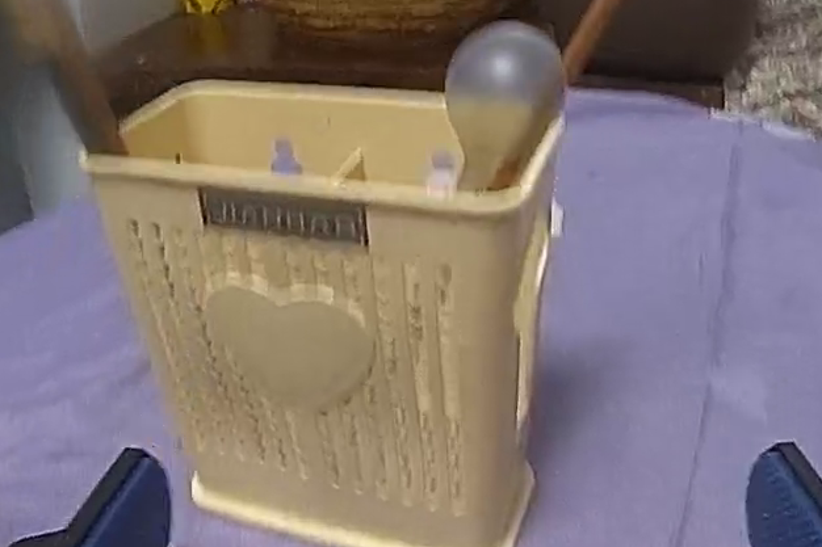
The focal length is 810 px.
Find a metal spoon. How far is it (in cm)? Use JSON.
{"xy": [504, 88], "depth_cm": 24.1}
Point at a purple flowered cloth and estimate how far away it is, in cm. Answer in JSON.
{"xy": [745, 290], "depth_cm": 42.7}
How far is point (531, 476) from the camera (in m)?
0.313
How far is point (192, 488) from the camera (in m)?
0.311
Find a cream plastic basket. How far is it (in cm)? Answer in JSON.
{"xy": [336, 319], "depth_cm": 22.8}
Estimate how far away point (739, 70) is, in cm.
79.9
